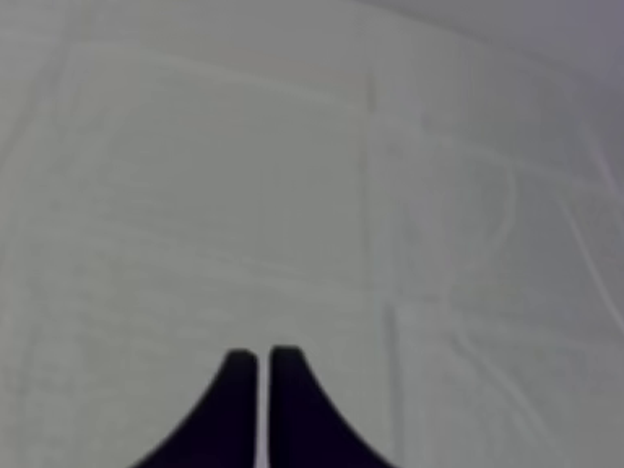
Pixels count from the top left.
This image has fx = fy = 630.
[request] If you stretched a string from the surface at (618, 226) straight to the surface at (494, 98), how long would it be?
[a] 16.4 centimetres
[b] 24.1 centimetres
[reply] [a] 16.4 centimetres
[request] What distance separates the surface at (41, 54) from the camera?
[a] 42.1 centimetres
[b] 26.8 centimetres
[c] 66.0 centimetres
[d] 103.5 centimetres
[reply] [a] 42.1 centimetres
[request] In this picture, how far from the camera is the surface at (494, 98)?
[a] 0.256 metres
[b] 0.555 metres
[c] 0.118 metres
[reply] [b] 0.555 metres
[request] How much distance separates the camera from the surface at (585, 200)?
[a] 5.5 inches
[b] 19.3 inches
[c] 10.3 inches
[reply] [b] 19.3 inches
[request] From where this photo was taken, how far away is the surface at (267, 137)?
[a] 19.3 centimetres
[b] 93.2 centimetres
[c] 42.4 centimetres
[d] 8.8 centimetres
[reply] [c] 42.4 centimetres
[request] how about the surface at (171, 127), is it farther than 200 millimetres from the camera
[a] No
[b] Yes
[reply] [b] Yes
